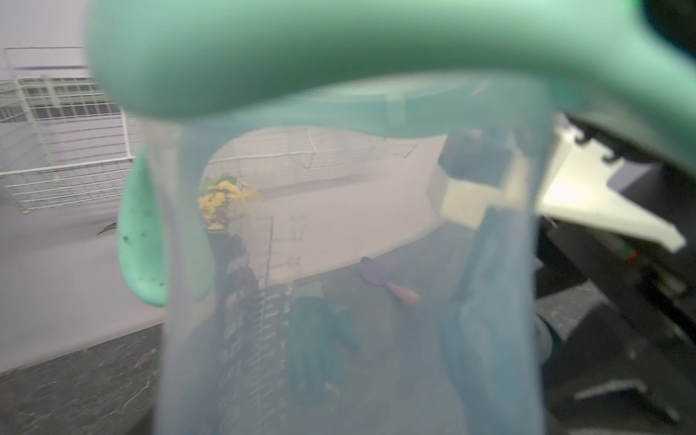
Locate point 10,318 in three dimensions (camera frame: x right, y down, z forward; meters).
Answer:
(-0.535, 0.148, 0.447)

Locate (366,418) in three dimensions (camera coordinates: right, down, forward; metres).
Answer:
(0.005, 0.053, 0.086)

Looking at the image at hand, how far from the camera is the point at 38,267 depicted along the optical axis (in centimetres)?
44.5

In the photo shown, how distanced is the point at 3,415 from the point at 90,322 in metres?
0.139

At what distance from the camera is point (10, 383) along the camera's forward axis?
1.395ft

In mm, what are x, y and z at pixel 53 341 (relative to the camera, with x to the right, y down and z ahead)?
(-499, 196, 483)

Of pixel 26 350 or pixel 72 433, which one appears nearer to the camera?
pixel 72 433

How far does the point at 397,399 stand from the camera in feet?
0.307

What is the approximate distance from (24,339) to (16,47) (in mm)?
420

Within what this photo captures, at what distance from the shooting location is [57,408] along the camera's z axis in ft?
1.291

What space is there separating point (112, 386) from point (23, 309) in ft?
0.661

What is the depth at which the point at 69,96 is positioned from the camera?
395 mm

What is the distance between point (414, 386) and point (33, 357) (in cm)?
67.4

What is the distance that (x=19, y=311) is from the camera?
0.450 meters

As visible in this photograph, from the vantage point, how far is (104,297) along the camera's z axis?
501mm

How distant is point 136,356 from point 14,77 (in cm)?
40.9

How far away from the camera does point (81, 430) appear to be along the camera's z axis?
0.369m

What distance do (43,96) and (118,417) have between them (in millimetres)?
422

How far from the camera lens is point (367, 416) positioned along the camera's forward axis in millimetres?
86
